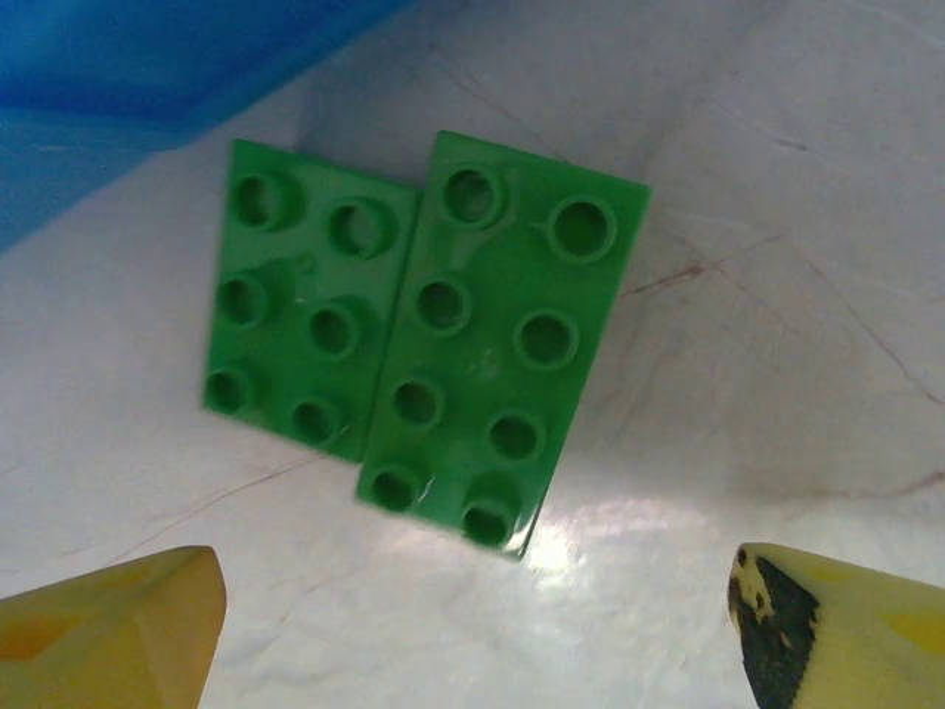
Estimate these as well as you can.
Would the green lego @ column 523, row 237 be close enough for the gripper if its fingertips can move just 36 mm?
No
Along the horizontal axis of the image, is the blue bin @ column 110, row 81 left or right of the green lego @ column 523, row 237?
Left
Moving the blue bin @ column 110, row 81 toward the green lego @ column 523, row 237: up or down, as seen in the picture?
Down
